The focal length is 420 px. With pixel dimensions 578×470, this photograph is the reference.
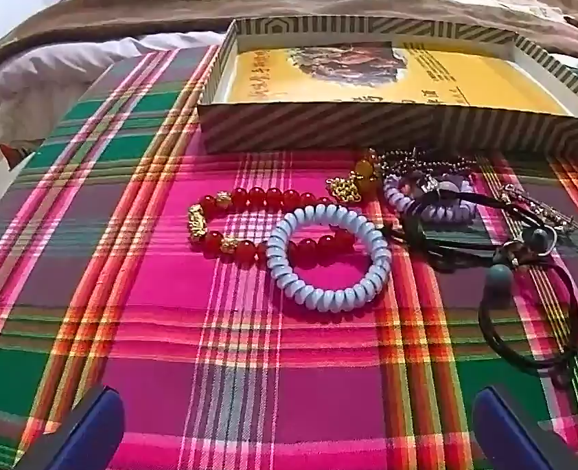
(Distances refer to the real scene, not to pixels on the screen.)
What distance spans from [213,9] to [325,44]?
0.429 meters

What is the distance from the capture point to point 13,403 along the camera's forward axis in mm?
141

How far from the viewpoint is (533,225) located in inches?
7.74

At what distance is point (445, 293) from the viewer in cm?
17.9

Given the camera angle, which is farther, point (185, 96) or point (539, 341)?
point (185, 96)

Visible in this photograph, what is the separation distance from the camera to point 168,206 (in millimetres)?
232

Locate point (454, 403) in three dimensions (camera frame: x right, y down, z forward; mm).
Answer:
(61, 62, 139)

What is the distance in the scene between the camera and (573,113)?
1.044ft

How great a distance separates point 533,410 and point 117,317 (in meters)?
0.178

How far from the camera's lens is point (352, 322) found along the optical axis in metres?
0.170

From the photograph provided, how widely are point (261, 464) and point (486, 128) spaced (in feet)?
0.784

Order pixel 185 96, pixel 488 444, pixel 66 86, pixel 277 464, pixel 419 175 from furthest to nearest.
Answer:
pixel 66 86
pixel 185 96
pixel 419 175
pixel 277 464
pixel 488 444

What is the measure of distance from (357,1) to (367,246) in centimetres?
76.8

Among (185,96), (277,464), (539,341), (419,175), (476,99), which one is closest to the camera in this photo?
(277,464)

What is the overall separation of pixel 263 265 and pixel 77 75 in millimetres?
602

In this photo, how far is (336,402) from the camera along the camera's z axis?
143 millimetres

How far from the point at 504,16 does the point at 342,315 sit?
1006 mm

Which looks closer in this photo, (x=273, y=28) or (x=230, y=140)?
(x=230, y=140)

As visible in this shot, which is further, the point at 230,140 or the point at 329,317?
the point at 230,140

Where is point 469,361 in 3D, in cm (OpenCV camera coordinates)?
(7.2, 5.0, 15.2)

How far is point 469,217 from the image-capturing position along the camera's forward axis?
21.4 cm

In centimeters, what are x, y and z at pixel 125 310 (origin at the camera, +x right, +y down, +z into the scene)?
(-7.3, 3.3, 17.7)

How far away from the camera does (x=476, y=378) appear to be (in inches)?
5.76
